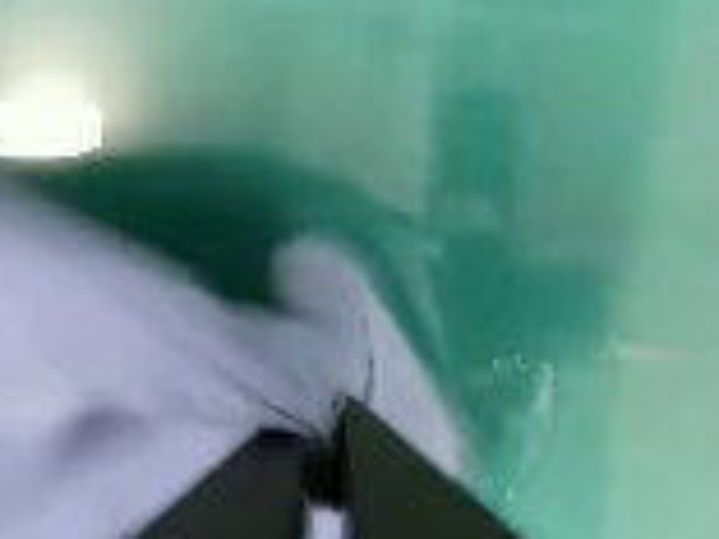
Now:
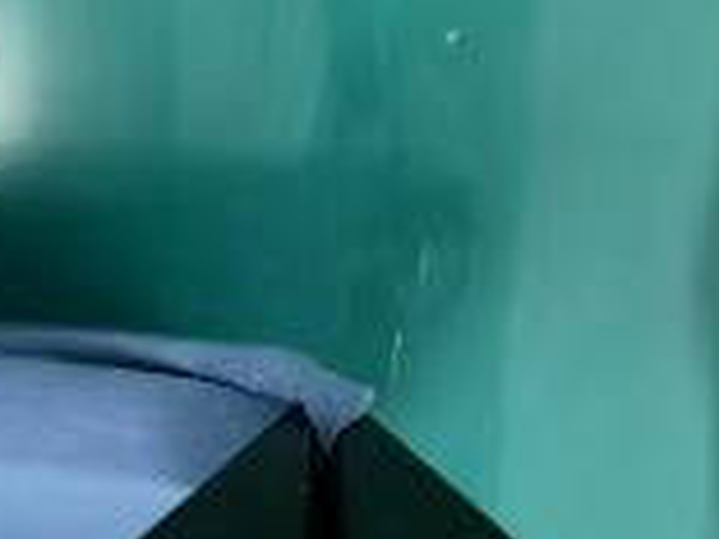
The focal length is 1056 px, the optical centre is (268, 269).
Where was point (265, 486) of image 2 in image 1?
on the gripper
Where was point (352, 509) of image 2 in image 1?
on the gripper
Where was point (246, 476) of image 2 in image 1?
on the gripper
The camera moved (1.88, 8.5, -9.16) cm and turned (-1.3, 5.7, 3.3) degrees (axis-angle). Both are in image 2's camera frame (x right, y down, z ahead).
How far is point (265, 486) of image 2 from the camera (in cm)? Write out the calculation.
Match in image 1: it moves with the camera, so can't triangulate
Depth by eye ≈ 13.1 cm
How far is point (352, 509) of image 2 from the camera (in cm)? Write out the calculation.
Match in image 1: it moves with the camera, so can't triangulate
Depth by eye ≈ 12.9 cm
